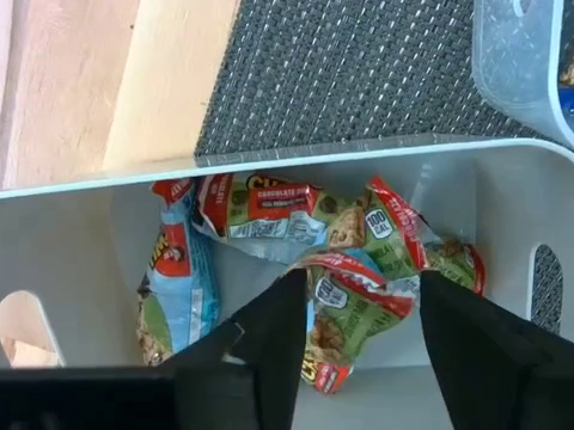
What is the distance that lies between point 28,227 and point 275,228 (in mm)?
91

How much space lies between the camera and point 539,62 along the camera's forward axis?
0.284ft

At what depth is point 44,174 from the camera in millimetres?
196

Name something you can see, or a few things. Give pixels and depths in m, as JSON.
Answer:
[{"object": "red-and-green printed granola bar", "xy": [349, 303], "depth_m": 0.126}]

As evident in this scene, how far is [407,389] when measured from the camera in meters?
0.189

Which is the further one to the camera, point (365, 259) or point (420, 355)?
point (420, 355)

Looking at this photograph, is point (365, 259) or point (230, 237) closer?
point (365, 259)

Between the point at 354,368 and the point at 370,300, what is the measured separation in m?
0.101

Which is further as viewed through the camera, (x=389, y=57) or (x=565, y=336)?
(x=389, y=57)

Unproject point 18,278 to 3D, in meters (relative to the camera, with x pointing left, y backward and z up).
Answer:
(0.097, -0.150, -0.023)

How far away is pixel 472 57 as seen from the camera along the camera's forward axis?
15.4cm

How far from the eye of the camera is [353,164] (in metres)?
0.172

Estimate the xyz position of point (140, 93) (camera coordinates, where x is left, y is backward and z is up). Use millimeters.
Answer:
(64, -178, 53)

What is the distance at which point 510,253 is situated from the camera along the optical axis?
146 millimetres

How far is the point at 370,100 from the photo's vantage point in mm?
166

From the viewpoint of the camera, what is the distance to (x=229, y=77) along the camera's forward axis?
0.171m

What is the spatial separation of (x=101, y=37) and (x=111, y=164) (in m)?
0.054

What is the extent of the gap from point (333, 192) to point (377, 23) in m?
0.074
